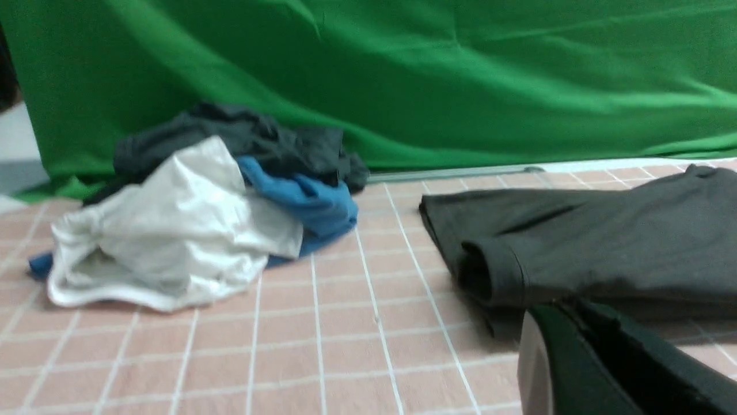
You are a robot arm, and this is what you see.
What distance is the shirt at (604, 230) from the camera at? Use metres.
Roughly 0.469 metres

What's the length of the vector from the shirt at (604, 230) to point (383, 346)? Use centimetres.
Roughly 23.3 centimetres

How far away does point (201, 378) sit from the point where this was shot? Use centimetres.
Roughly 35.6 centimetres

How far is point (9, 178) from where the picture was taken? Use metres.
Roughly 0.670 metres

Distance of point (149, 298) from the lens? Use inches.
Roughly 16.8 inches

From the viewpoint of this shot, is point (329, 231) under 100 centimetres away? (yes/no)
Yes

